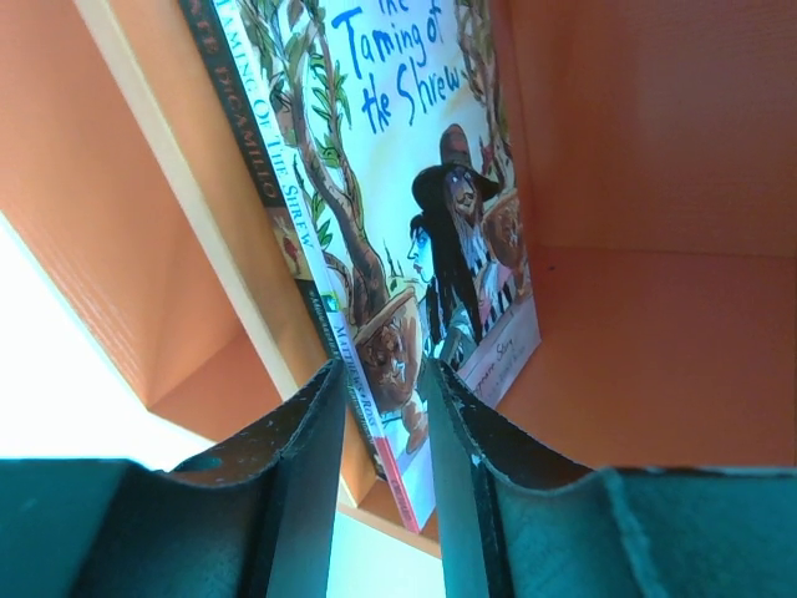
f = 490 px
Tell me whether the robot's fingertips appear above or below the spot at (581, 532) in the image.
above
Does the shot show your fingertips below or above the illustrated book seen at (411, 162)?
below
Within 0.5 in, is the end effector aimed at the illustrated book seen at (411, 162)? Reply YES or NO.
NO
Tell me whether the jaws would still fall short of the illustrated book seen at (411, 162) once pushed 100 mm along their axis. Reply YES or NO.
NO
